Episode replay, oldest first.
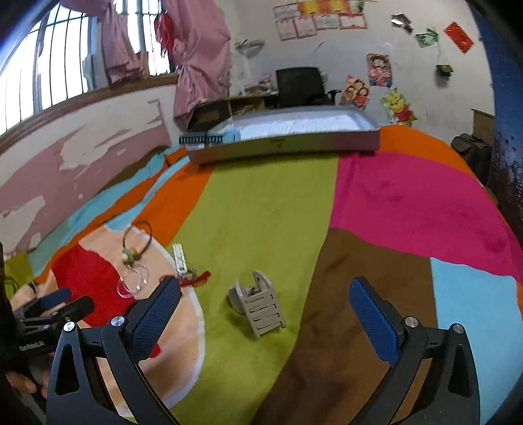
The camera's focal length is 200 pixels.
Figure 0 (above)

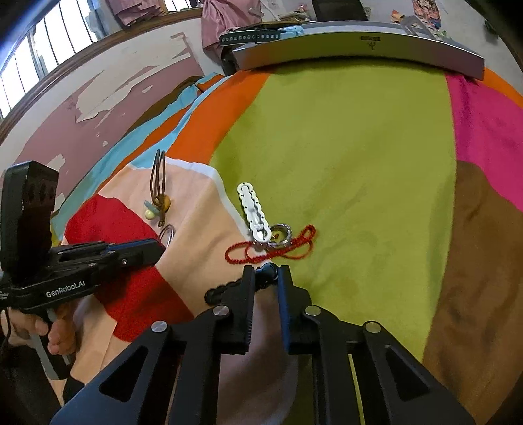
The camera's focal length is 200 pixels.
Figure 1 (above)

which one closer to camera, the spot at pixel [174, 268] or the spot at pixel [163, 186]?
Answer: The spot at pixel [174, 268].
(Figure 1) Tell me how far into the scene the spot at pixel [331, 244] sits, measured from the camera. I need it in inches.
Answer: 5.1 inches.
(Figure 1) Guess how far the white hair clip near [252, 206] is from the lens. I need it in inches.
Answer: 6.1 inches.
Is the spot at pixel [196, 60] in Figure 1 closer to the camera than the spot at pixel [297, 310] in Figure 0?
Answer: No.
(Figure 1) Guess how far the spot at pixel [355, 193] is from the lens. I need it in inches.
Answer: 5.3 inches.
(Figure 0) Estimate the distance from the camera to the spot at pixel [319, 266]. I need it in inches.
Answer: 8.0 inches.
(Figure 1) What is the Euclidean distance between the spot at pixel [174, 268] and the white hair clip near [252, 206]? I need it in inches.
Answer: 2.9 inches.
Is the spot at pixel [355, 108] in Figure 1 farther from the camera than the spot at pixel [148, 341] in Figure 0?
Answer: Yes.
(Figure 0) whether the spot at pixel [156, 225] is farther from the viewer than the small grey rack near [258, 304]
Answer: Yes.
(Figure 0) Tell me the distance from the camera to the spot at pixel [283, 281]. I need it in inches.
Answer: 8.1 inches.
